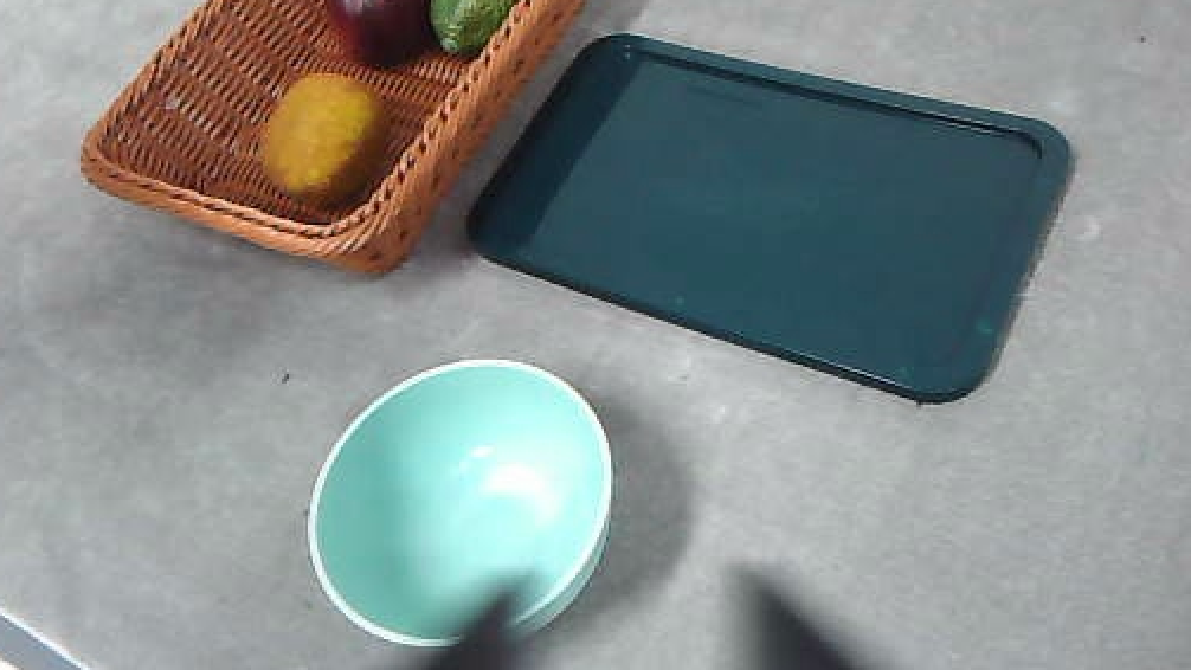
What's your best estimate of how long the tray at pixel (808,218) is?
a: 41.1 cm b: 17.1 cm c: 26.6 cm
c
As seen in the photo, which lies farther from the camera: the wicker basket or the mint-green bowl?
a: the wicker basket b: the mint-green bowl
a
